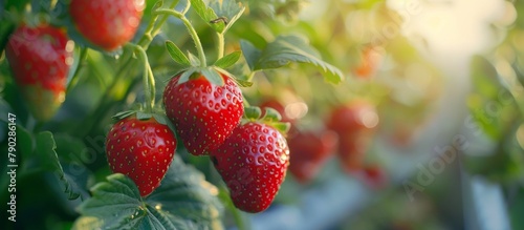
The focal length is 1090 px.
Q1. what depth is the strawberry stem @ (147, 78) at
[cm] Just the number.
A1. 40.9

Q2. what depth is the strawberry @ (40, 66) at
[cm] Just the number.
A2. 44.4

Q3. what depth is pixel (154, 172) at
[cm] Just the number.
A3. 41.3

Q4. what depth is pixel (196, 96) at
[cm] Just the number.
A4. 40.7

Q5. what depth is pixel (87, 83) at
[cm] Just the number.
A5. 63.6

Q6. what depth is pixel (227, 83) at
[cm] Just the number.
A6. 41.6

